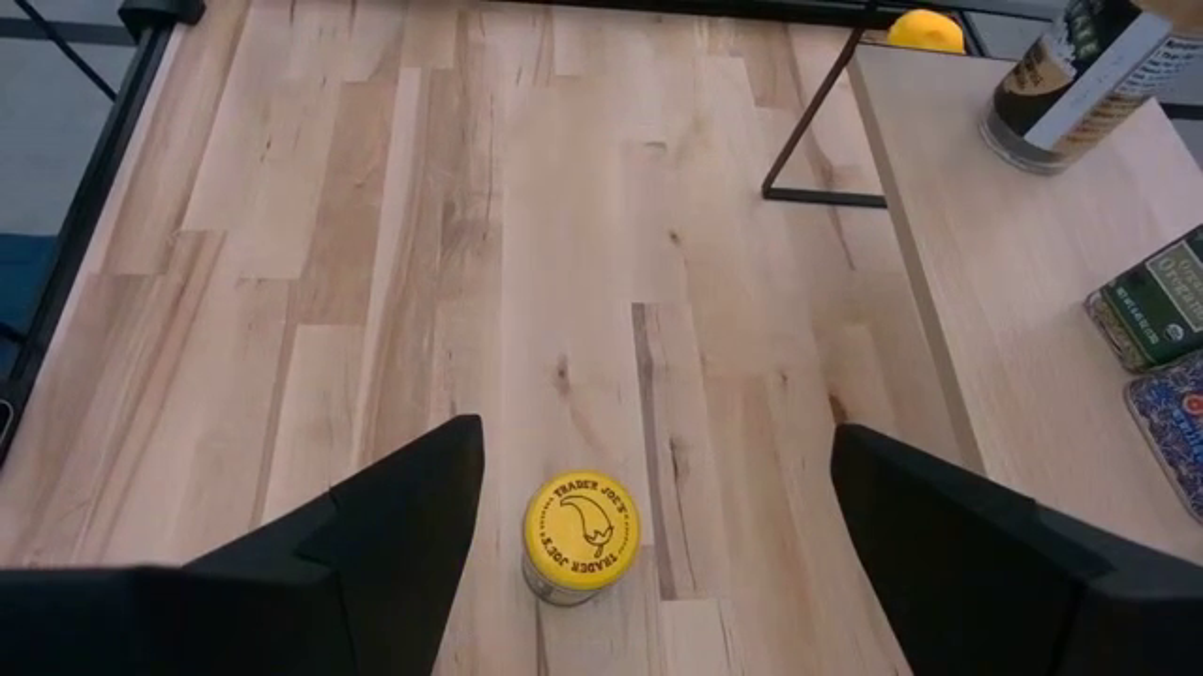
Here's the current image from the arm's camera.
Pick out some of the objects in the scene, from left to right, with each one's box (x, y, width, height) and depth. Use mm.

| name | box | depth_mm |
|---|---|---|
| yellow lid jar | [523, 471, 116, 136] | 249 |
| wooden shelf | [851, 47, 352, 514] | 297 |
| green label spice jar | [1086, 225, 117, 147] | 260 |

